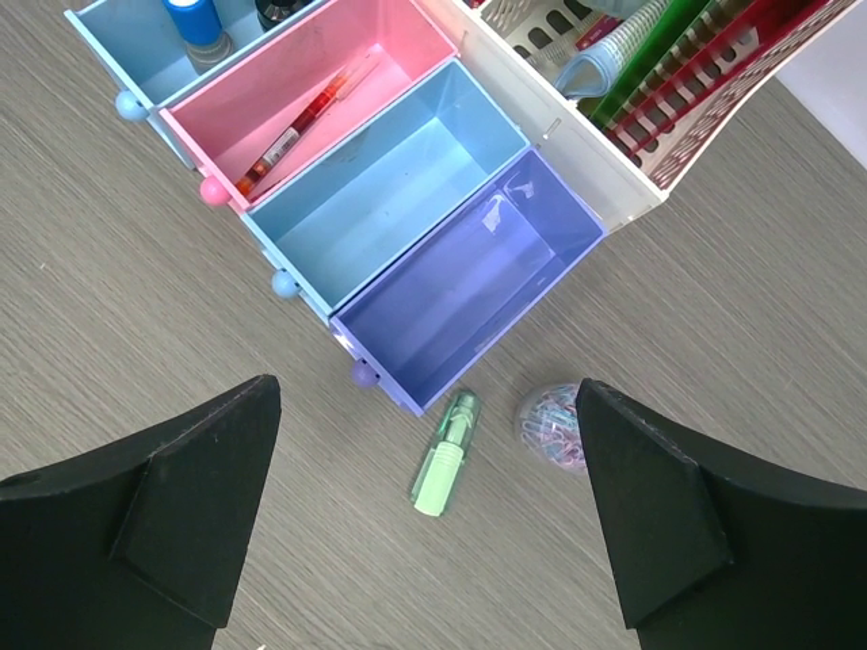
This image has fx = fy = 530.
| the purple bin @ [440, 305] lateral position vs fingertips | 0.6 cm to the right. |
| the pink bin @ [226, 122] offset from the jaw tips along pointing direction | 23.7 cm. |
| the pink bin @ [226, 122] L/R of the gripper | Left. |
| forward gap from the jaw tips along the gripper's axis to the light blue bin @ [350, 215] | 21.7 cm. |
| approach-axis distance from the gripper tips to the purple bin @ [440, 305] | 17.2 cm. |
